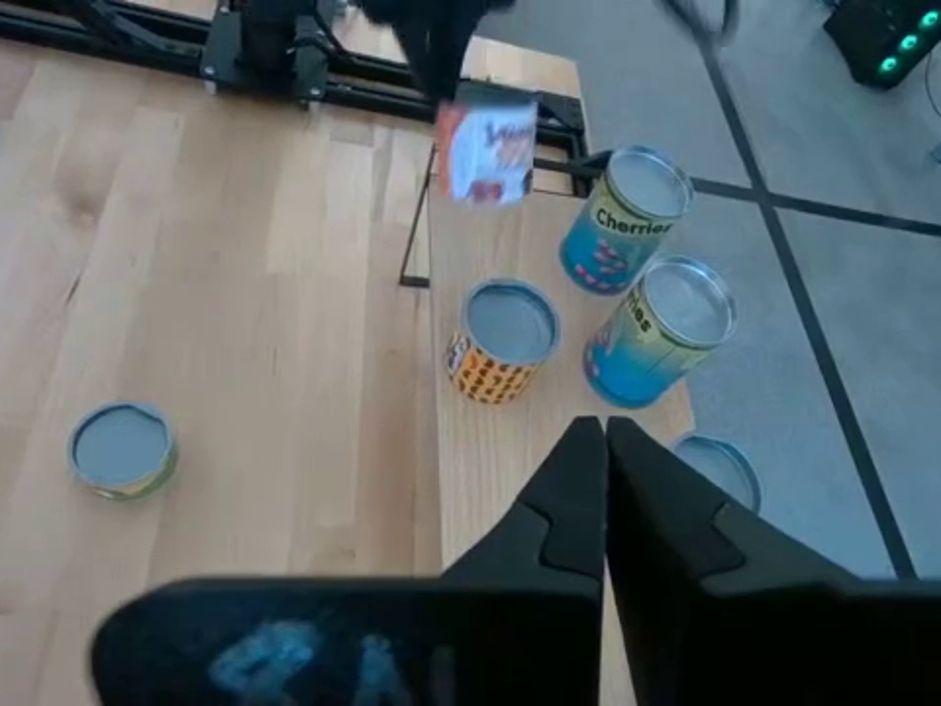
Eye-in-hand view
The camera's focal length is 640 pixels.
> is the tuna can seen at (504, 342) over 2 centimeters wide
Yes.
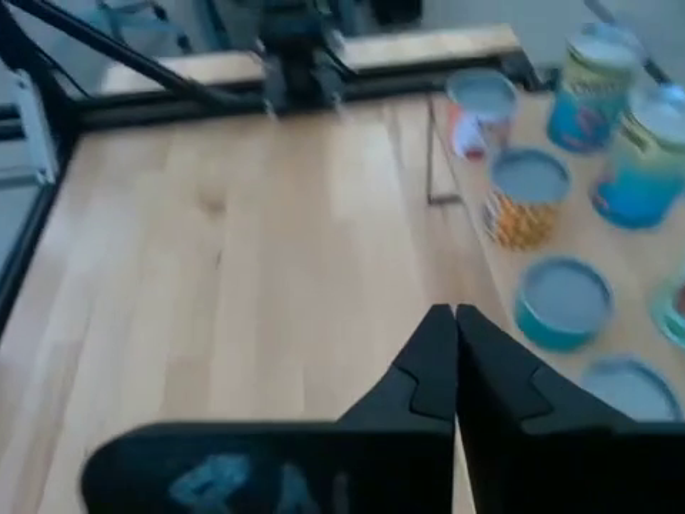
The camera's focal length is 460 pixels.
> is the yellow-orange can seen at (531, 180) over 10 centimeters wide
No.
